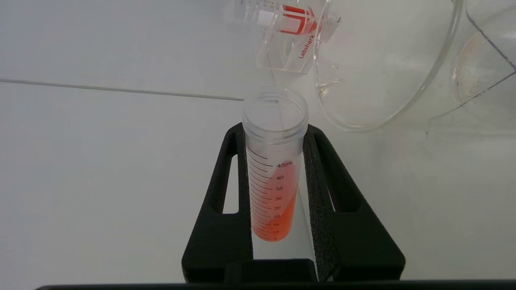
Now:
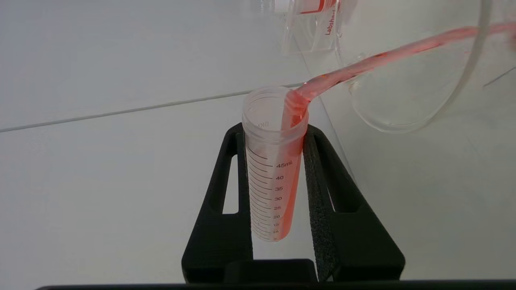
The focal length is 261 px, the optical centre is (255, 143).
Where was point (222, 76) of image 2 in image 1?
[191, 76]
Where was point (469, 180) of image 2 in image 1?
[402, 209]
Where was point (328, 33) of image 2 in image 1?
[301, 56]
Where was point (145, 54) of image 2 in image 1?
[113, 35]
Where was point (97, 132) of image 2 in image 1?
[35, 101]
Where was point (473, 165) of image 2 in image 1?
[408, 196]
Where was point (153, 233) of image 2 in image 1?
[76, 224]
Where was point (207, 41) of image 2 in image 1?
[182, 39]
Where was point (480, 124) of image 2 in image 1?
[418, 159]
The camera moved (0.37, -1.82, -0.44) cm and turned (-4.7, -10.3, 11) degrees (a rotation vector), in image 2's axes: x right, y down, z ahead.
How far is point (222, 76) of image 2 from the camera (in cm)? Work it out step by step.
Match in image 1: (191, 76)
Lens distortion: small
Corrected for the turn = (191, 76) rotated by (4.7, 10.3, -11) degrees = (225, 64)
Disparity in y = 64 − 76 = -12 px
Pixels from centre = 64 − 143 = -79 px
Depth = (focal length × move down − pixels from centre × move ahead) / disparity = (261 × (-1.82) − (-79) × (-0.44)) / (-12) = (-475.02 − 34.76) / (-12) = -509.78 / (-12) = 42.5 cm
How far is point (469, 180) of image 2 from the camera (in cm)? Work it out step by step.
Match in image 1: (402, 209)
Lens distortion: small
Corrected for the turn = (402, 209) rotated by (4.7, 10.3, -11) degrees = (478, 157)
Disparity in y = 157 − 180 = -23 px
Pixels from centre = 157 − 143 = 14 px
Depth = (focal length × move down − pixels from centre × move ahead) / disparity = (261 × (-1.82) − 14 × (-0.44)) / (-23) = (-475.02 − (-6.16)) / (-23) = -468.86 / (-23) = 20.4 cm
